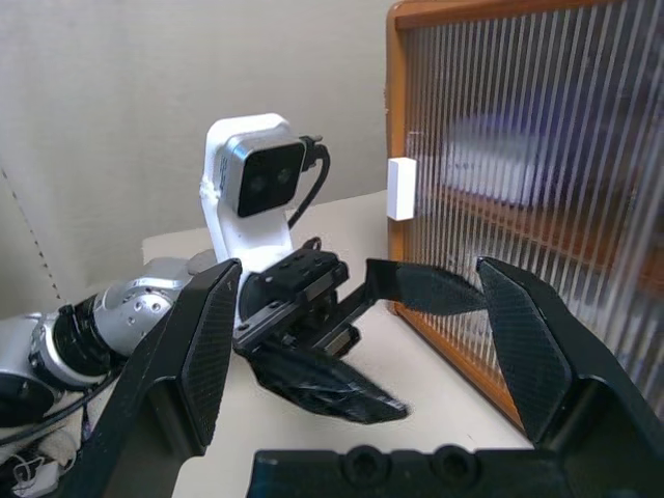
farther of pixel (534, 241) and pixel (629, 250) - pixel (534, 241)
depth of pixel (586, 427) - 7.0 cm
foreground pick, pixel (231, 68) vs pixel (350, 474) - pixel (350, 474)
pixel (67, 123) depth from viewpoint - 78.2 cm
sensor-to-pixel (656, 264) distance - 18.8 cm
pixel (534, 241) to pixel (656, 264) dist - 6.5 cm
